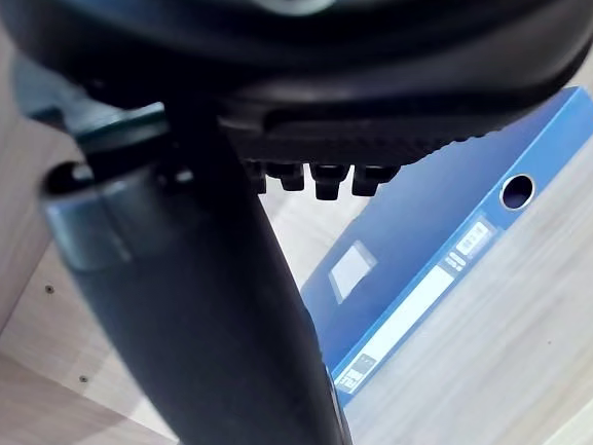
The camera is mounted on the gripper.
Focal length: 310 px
Query: Depth to the spot at pixel (401, 342), please. Give it in millimetres. Return JSON.
Result: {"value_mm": 252}
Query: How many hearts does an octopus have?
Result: An octopus has three hearts.
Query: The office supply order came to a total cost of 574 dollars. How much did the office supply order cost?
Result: The office supply order cost 574 dollars.
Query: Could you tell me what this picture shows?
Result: A dark gripper, seen close up, hovers over a blue binder with a white label on its spine, surrounded by pale wood-grain surfaces.
Query: Distance from camera: which is greater, the folder at (442, 262) or the spot at pixel (152, 15)? Return JSON.
Result: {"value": "folder at (442, 262)"}
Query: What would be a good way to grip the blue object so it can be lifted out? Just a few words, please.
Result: Grip its spine firmly
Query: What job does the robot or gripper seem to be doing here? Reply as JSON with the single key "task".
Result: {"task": "reaching toward a blue binder, possibly to pick it up or place it"}
